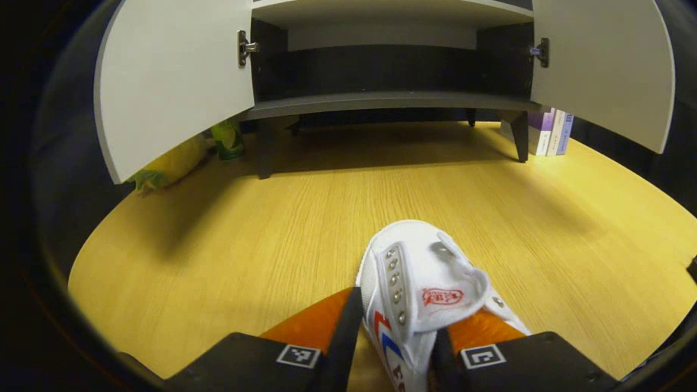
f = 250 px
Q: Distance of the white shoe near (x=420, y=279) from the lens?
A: 13.2 centimeters
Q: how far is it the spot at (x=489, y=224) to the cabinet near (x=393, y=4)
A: 40.2 centimeters
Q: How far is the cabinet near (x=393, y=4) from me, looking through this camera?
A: 26.7 centimeters
